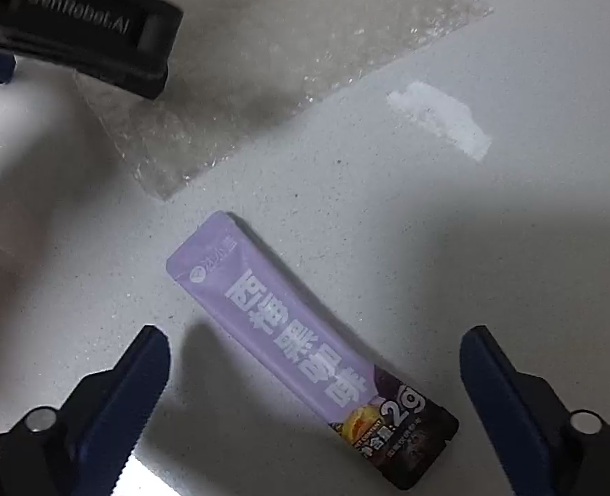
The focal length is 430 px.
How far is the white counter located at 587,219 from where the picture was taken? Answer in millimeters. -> 138 mm.
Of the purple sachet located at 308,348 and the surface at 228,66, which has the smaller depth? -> The purple sachet located at 308,348.
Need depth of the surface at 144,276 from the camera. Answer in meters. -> 0.138 m.
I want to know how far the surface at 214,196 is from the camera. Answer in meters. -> 0.147 m.
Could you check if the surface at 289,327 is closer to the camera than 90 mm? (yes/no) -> No.
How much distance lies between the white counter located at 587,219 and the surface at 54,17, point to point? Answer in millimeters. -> 181 mm.
